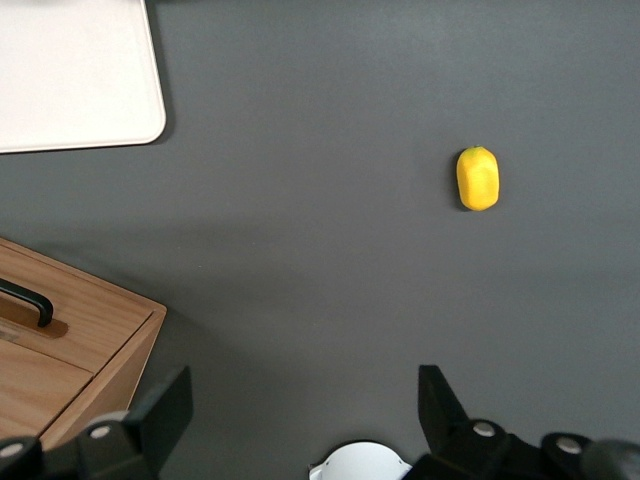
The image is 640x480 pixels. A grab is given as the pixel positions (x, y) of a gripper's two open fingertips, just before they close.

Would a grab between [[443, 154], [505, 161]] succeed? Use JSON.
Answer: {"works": true}

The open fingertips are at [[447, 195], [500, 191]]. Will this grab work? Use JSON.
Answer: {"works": true}

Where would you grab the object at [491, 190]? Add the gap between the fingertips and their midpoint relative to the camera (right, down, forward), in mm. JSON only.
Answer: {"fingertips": [[446, 181], [500, 171]], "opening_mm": 71, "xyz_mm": [192, -83, 497]}

